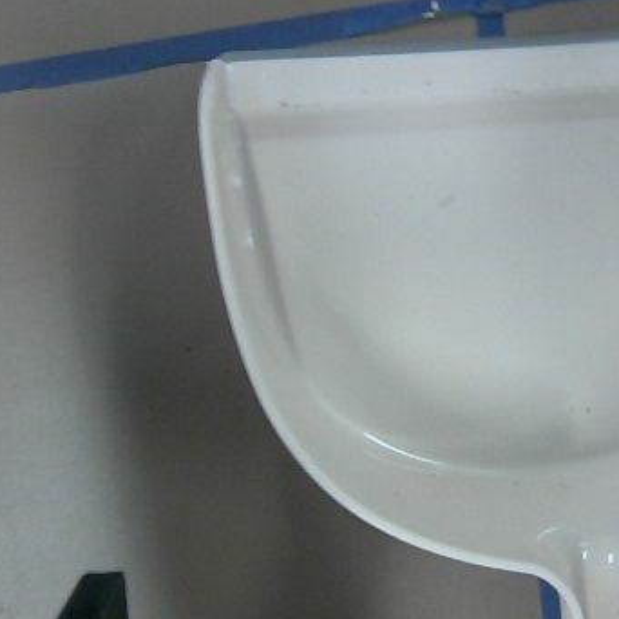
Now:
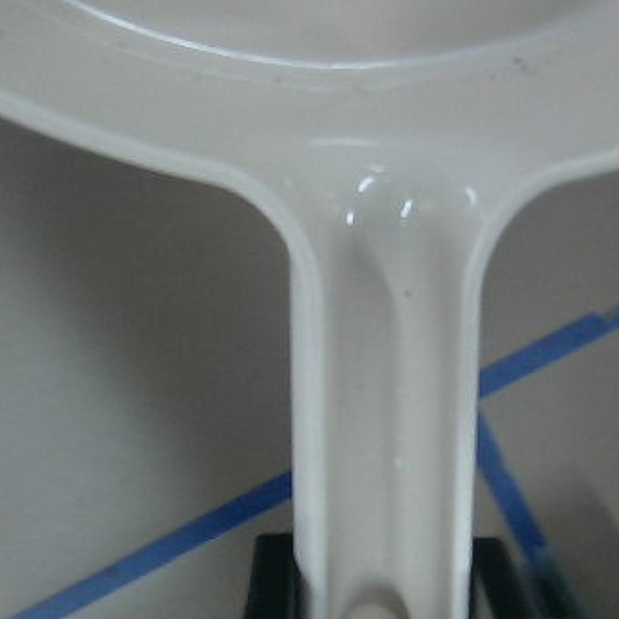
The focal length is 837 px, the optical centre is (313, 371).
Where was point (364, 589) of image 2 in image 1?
out of view
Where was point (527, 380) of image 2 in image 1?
out of view
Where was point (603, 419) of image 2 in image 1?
out of view
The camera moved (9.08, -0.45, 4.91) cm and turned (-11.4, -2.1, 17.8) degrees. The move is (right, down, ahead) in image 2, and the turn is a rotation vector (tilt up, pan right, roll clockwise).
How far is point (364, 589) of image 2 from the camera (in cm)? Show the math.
Same point in image 1: out of view, so can't triangulate
Depth ≈ 14.8 cm
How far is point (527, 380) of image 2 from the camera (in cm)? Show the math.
Same point in image 1: out of view, so can't triangulate
Depth ≈ 27.9 cm
